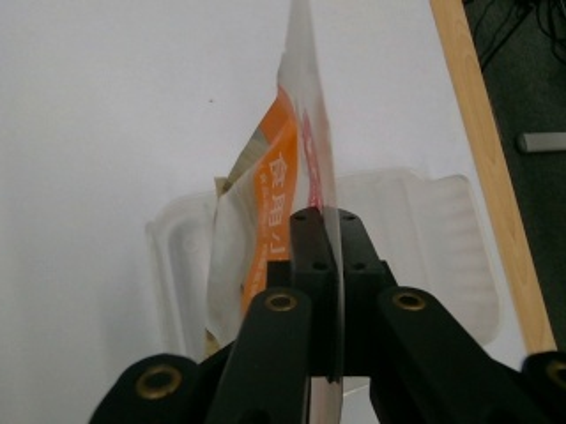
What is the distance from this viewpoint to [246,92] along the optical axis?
35.3 centimetres

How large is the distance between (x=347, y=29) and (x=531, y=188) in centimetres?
130.9

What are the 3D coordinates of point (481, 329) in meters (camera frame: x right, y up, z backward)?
(0.157, -0.093, -0.298)

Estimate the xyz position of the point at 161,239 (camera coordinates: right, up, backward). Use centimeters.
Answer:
(-9.6, -2.2, -30.8)

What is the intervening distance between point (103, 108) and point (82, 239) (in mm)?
107

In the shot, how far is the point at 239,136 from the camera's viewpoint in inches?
13.51

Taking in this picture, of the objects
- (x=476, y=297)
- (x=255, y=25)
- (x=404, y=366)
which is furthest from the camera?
(x=255, y=25)

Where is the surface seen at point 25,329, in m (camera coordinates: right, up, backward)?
(-0.181, -0.083, -0.272)

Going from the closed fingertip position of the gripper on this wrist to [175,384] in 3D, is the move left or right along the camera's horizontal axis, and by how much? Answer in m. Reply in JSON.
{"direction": "left", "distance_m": 0.026}

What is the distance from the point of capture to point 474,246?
304mm

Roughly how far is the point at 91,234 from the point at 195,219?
0.079m

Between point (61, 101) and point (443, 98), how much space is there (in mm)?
372

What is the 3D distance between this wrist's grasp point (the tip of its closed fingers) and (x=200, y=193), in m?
0.227

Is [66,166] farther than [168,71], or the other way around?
[168,71]

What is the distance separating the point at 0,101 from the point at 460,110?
453 millimetres

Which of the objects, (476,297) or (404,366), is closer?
(404,366)

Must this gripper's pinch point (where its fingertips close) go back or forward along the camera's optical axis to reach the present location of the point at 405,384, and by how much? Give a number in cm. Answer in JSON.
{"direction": "back", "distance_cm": 5.4}

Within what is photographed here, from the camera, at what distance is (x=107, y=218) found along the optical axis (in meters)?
0.300

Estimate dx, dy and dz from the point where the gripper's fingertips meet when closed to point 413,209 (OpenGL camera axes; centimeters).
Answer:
(11.2, 0.9, -25.0)

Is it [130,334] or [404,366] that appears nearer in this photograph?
[404,366]

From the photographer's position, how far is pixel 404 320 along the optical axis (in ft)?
0.211

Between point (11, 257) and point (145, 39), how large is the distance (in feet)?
0.672

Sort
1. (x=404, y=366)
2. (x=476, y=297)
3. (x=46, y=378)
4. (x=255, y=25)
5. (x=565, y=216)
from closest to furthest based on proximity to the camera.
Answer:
1. (x=404, y=366)
2. (x=46, y=378)
3. (x=476, y=297)
4. (x=255, y=25)
5. (x=565, y=216)

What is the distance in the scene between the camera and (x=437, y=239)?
0.341 meters

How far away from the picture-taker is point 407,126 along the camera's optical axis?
15.74 inches

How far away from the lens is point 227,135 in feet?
1.114

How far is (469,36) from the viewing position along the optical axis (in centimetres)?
47.4
